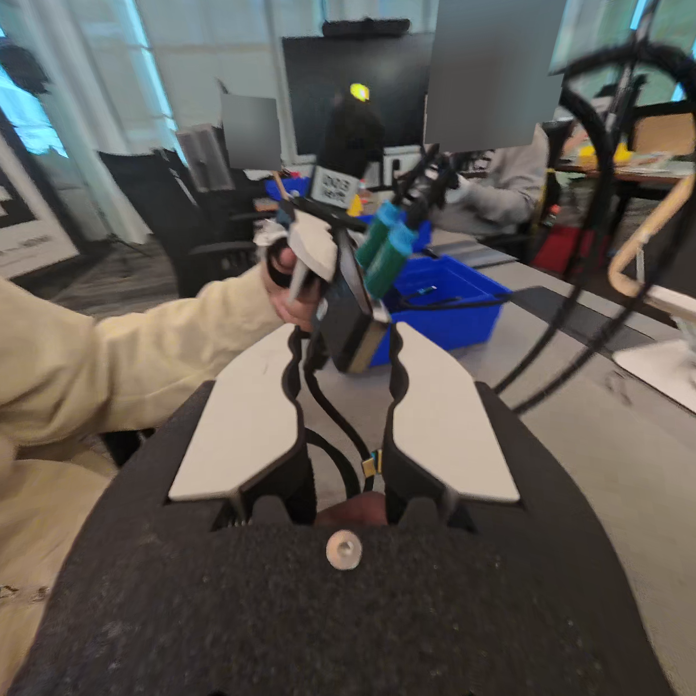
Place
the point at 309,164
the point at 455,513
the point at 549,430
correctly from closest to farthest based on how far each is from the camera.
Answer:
1. the point at 455,513
2. the point at 549,430
3. the point at 309,164

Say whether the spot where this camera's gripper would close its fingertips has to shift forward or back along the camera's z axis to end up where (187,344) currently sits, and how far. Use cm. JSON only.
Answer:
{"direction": "forward", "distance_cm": 19.9}

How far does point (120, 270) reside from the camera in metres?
3.36

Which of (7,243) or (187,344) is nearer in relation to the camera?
(187,344)

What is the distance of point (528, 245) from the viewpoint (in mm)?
1319

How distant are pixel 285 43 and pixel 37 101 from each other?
2982 millimetres

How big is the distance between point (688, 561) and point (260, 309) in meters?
0.46

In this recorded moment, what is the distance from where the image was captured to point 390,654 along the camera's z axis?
0.128 feet

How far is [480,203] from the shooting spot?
113.5 centimetres

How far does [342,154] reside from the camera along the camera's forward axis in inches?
9.72

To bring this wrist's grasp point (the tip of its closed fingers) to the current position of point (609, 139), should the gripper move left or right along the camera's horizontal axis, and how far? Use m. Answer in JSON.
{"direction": "right", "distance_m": 0.125}

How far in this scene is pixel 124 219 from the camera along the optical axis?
13.413 ft

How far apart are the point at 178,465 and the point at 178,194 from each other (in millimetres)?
1547

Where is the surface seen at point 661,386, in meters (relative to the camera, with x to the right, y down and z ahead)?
(0.443, 0.054, 0.412)

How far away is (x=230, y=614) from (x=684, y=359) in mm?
676

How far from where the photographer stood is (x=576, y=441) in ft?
1.17

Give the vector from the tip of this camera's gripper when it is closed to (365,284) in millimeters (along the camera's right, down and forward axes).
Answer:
(9, -22, 1)

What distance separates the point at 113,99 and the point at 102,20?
0.74 m

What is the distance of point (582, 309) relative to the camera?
0.60 m

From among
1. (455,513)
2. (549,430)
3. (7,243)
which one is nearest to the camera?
(455,513)

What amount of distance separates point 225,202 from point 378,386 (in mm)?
2046

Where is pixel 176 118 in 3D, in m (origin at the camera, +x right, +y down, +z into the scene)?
(-2.364, -3.162, 4.021)

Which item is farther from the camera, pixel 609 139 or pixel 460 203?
pixel 460 203

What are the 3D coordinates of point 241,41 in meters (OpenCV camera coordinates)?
(-1.369, -3.952, 3.770)

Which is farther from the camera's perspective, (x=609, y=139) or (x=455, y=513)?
(x=609, y=139)

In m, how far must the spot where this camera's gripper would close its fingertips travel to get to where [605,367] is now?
0.51

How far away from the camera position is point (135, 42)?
11.681ft
